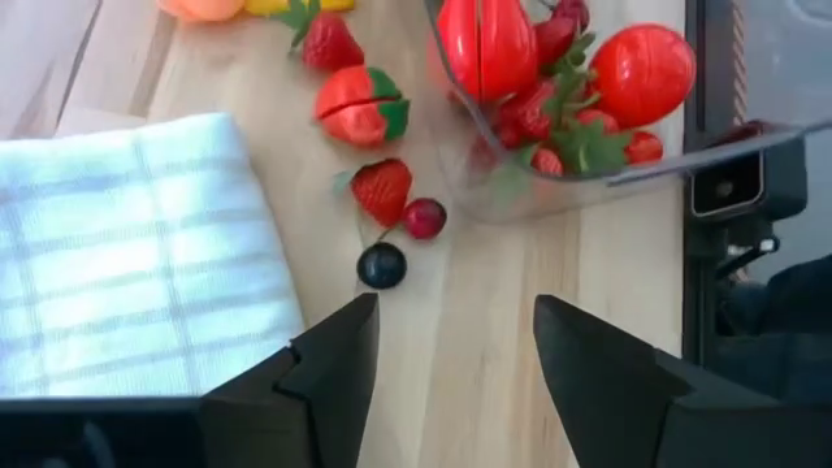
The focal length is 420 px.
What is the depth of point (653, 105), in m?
0.222
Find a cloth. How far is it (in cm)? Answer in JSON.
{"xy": [148, 300], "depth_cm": 19.0}
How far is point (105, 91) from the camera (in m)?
0.234
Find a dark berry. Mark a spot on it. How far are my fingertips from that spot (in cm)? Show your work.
Where the fingertips would meet: pixel (458, 311), depth ≈ 11.0 cm
Dark berry: pixel (382, 264), depth ≈ 21.2 cm
Forward = object depth − fingertip depth = 21.2 − 11.0 = 10.2 cm
Right of the fingertips ≈ -2.9 cm
Down from the fingertips ≈ -0.6 cm
Straight-line distance = √(forward² + right² + down²) = √(10.2² + (-2.9)² + (-0.6)²) = 10.6 cm
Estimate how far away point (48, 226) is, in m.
0.188
